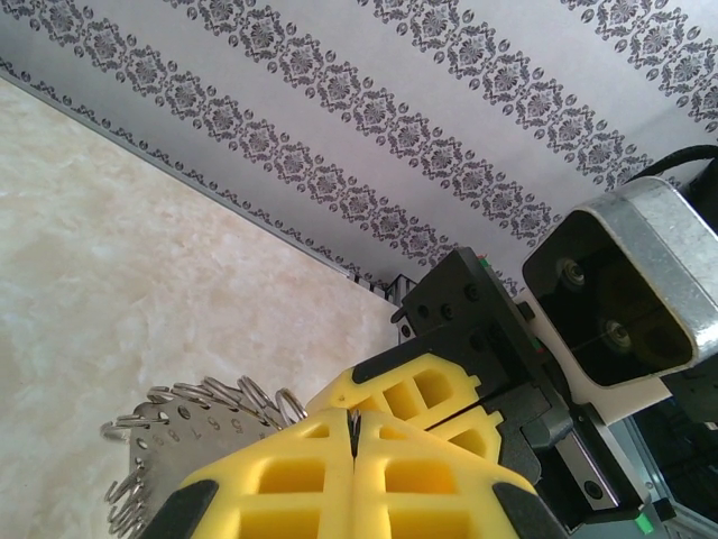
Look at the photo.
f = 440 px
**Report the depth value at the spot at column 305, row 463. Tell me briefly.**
Somewhere near 7.2 cm.

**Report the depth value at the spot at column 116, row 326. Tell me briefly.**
Somewhere near 40.6 cm.

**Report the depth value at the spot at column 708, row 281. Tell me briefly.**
Somewhere near 9.3 cm.

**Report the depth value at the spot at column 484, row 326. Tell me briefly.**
Somewhere near 15.5 cm.

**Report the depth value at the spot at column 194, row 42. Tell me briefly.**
Somewhere near 58.8 cm.

